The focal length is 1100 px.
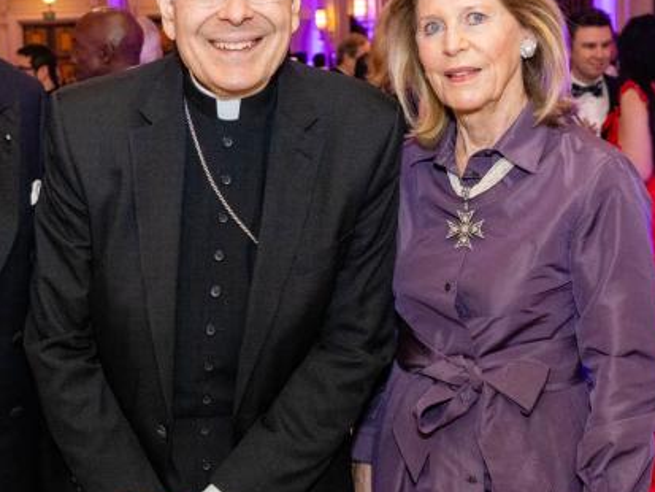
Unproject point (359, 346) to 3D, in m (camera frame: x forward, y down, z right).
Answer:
(1.89, 0.17, 0.05)

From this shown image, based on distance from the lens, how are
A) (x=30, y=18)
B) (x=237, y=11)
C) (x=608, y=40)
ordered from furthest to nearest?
1. (x=30, y=18)
2. (x=608, y=40)
3. (x=237, y=11)

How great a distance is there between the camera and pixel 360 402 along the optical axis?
1890 mm

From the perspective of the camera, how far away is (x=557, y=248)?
1893mm

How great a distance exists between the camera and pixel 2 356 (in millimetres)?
1807

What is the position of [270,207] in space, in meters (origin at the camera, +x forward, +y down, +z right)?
(1.82, -0.06, -0.09)

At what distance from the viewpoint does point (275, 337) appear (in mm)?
1816

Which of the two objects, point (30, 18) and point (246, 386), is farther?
point (30, 18)

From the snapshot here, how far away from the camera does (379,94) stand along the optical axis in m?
2.00

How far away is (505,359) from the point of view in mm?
1921

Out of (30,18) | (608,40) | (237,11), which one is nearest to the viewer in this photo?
(237,11)

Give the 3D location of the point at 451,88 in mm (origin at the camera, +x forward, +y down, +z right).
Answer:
(1935, -269, 206)

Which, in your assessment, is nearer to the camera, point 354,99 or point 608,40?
point 354,99

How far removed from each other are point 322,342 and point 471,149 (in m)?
0.44

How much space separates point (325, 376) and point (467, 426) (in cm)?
26

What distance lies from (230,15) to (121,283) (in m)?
0.46

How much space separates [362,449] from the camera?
2.10m

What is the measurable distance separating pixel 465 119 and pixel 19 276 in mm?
828

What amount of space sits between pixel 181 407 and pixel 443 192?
588 mm

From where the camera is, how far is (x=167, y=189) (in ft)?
5.89

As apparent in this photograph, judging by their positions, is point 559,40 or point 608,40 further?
point 608,40

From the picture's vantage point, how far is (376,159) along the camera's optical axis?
6.27 ft

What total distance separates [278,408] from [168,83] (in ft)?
1.90
